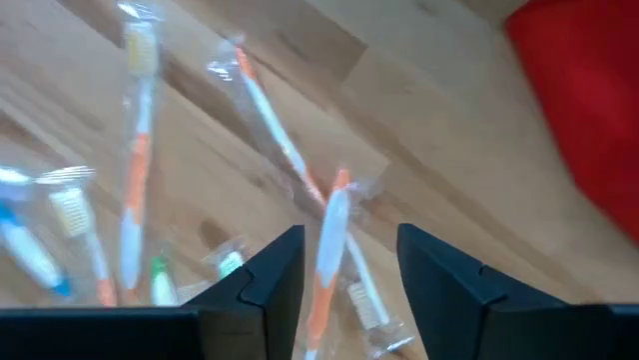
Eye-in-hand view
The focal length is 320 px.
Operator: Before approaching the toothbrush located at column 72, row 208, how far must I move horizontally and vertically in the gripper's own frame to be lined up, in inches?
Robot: left: 7.4 inches, down: 1.6 inches
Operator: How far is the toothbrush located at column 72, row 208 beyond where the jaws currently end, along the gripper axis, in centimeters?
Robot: ~10.4 centimeters
